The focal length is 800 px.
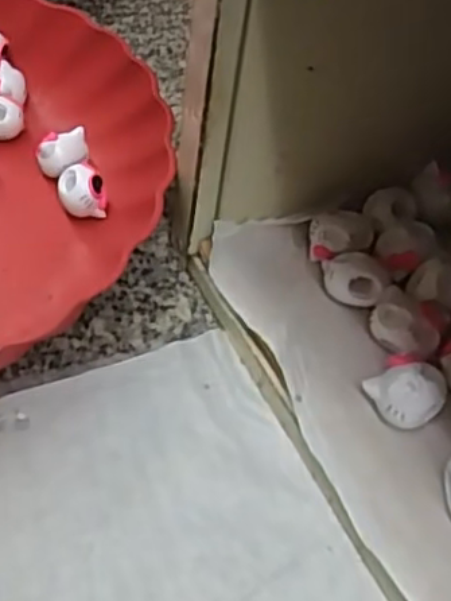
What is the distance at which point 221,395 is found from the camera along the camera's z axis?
12.80 inches

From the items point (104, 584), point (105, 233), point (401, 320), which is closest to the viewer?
point (104, 584)

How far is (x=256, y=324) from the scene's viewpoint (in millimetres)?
322

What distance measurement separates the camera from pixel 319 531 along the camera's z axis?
0.303 metres

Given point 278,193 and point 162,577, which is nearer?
point 162,577

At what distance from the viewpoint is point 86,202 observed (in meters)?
0.360

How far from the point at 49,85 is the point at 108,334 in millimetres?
151

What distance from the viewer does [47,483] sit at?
29.8 centimetres

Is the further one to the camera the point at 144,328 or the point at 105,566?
the point at 144,328

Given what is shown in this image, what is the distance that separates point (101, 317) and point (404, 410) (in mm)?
124

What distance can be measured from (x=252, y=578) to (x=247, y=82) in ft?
0.542

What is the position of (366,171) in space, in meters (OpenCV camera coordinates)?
(0.060, -0.056, 0.351)

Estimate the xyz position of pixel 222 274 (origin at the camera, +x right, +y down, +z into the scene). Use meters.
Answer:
(-0.002, -0.012, 0.335)

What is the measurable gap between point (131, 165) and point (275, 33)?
129 mm

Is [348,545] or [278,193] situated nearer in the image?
[348,545]

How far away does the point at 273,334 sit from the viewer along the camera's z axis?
12.54 inches

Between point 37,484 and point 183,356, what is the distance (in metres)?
0.075

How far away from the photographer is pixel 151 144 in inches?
14.30

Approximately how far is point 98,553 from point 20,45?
255 millimetres

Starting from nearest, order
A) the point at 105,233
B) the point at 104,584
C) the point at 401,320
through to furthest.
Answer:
the point at 104,584 < the point at 401,320 < the point at 105,233

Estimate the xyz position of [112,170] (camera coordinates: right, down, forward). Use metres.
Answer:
(-0.055, -0.063, 0.385)

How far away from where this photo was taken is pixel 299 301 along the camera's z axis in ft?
1.086

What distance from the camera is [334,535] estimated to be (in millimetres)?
304
